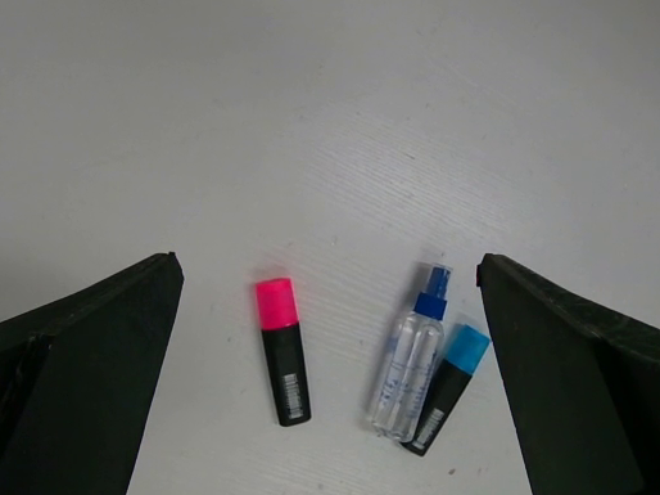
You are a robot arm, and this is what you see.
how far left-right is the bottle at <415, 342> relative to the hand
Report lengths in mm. right 55
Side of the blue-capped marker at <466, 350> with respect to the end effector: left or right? right
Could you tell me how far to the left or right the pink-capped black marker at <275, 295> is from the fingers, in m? left 0.046
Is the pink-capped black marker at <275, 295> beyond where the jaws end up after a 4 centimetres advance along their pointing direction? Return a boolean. True
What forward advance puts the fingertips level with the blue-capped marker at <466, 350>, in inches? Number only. 3.1
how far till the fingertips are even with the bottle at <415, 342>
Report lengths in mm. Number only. 75
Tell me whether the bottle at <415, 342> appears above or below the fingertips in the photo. Below
